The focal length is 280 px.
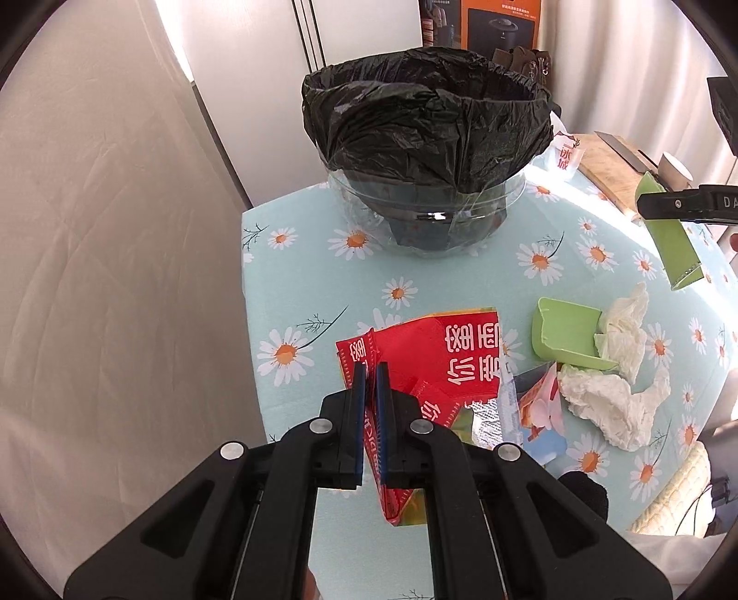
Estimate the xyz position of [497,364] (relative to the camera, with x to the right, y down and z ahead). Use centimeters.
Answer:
(6.6, 3.3, 13.3)

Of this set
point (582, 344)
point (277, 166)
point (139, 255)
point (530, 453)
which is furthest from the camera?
point (277, 166)

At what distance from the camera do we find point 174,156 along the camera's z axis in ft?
1.82

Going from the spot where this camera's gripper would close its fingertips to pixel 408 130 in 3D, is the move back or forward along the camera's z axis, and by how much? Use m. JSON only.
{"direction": "forward", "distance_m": 0.023}

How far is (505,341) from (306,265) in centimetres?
23.6

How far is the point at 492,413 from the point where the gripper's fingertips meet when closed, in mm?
71

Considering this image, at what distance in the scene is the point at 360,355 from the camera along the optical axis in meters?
0.13

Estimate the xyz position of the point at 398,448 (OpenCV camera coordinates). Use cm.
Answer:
(0.8, 4.0, 7.0)

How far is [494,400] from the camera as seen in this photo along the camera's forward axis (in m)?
0.14

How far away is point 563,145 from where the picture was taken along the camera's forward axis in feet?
1.03

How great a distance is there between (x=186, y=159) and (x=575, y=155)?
93.0cm

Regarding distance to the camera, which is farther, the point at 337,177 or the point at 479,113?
the point at 337,177

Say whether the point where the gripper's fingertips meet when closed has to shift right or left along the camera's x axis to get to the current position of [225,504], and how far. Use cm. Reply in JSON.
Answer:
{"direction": "left", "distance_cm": 3.0}

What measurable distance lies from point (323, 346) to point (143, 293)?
35.3 cm

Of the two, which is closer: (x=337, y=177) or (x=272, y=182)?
(x=337, y=177)

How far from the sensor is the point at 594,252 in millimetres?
290

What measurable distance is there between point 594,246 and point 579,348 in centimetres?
17.1

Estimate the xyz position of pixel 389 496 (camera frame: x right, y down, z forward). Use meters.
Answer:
(0.010, 0.087, 0.104)

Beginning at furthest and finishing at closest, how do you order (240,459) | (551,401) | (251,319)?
1. (251,319)
2. (551,401)
3. (240,459)

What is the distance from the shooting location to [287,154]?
46.97 inches

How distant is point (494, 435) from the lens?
0.13m

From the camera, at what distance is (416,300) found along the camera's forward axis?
28.8 centimetres

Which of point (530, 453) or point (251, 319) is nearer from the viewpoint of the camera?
point (530, 453)

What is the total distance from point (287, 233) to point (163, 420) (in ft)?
1.11

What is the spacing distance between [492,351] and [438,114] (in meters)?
0.14

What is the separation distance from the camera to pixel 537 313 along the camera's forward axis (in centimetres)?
23.8

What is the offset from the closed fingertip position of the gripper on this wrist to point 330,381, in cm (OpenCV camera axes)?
(-3.5, 4.0, 12.4)
